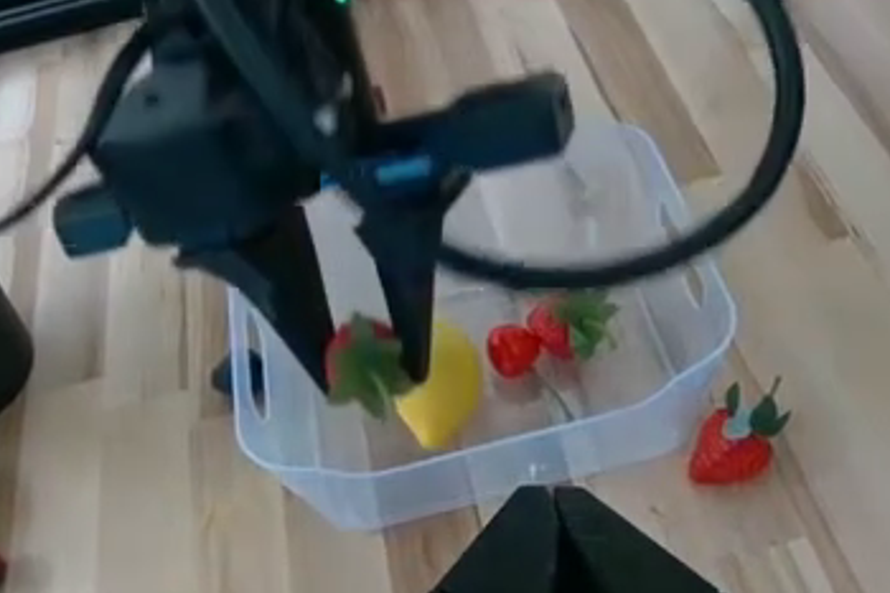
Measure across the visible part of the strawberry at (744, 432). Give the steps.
True span ≈ 2.8 cm
Endpoints: (708, 418), (772, 444)
Apparent span = √((772 − 708)² + (444 − 418)²) = 69 px
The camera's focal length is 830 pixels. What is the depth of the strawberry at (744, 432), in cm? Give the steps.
Distance from the camera = focal length × true span / apparent span = 830 × 2.8 / 69 = 33.7 cm
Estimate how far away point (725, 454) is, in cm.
34.6
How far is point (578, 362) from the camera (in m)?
0.392
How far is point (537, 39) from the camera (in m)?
0.524
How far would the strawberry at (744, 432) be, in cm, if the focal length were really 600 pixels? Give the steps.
Distance from the camera = focal length × true span / apparent span = 600 × 2.8 / 69 = 24.3 cm
